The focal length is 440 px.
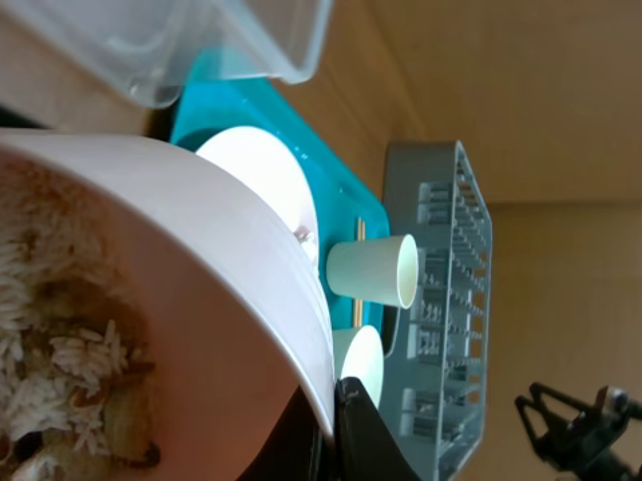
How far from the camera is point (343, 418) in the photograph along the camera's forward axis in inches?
2.82

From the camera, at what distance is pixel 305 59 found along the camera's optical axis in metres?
0.22

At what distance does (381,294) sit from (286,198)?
0.14 metres

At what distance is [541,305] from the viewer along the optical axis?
3.570 feet

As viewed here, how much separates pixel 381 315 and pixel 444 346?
0.301 feet

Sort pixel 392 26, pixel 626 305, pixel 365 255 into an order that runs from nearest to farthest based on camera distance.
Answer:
pixel 365 255
pixel 392 26
pixel 626 305

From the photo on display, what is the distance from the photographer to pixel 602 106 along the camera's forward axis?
707 mm

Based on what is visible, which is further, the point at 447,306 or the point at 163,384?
the point at 447,306

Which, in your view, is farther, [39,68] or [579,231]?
[579,231]

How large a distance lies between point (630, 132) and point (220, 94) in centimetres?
78.0

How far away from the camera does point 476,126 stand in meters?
0.83

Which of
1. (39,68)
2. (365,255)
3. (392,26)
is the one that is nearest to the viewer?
(39,68)

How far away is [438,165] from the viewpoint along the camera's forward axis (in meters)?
0.62

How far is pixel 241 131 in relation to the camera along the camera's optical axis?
1.013 ft

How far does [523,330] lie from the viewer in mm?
1090

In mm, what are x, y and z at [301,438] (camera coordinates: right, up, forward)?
(-3, -30, 65)

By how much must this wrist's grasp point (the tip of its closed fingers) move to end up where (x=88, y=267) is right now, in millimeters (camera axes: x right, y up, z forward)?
(-64, 27, 23)

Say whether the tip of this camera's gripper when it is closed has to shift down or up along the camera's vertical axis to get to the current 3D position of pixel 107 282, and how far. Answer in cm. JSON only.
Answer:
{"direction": "up", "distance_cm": 2.2}

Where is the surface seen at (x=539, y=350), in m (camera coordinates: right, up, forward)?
(0.546, -0.276, 1.065)

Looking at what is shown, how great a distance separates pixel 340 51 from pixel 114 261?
1.468ft

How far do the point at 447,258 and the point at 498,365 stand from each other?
25.65 inches

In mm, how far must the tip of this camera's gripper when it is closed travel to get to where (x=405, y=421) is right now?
518

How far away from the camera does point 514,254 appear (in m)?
1.14

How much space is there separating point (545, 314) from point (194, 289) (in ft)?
3.76

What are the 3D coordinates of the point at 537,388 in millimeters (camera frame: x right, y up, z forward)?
(283, -193, 557)

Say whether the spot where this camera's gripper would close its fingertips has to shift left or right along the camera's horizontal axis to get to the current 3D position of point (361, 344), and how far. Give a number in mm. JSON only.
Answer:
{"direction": "right", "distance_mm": 40}

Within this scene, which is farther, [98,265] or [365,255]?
[365,255]
